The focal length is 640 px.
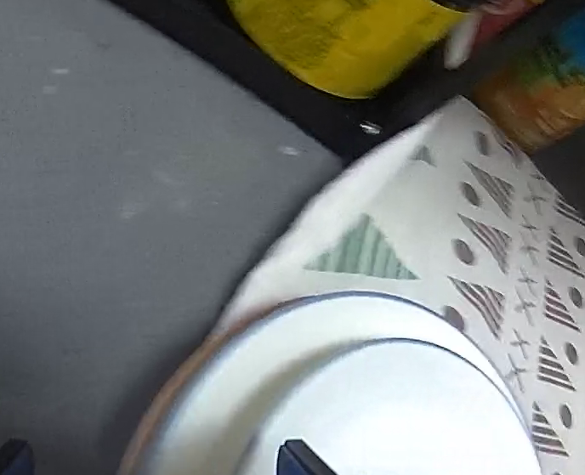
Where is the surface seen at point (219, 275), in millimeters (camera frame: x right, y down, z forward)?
(-30, 16, 258)

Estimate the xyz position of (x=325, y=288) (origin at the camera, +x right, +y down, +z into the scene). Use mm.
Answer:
(14, 21, 272)

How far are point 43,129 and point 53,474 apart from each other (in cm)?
13.4

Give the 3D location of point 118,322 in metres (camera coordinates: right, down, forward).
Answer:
(-0.063, 0.031, 0.226)

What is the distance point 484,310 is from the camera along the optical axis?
34.6cm

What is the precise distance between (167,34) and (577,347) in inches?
12.77

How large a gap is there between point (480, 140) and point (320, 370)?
0.26 metres

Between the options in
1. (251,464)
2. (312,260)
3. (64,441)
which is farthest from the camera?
(312,260)

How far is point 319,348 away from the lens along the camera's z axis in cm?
21.0

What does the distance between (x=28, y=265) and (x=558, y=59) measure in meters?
0.35

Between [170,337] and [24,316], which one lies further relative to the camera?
[170,337]

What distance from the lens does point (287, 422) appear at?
187mm

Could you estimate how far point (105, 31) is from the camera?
0.905ft

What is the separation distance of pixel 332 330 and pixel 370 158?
99 millimetres

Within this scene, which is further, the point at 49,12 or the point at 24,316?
the point at 49,12

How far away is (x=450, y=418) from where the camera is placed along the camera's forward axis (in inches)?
8.92

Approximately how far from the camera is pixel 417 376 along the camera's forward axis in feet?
0.74

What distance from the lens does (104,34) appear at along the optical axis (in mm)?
275

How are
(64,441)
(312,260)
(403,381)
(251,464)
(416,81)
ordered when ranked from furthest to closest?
1. (416,81)
2. (312,260)
3. (403,381)
4. (64,441)
5. (251,464)

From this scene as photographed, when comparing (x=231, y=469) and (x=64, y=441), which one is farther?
(x=64, y=441)

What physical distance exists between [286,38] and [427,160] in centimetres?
12.4

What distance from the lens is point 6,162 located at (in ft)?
0.73

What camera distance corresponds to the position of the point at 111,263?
0.23 meters
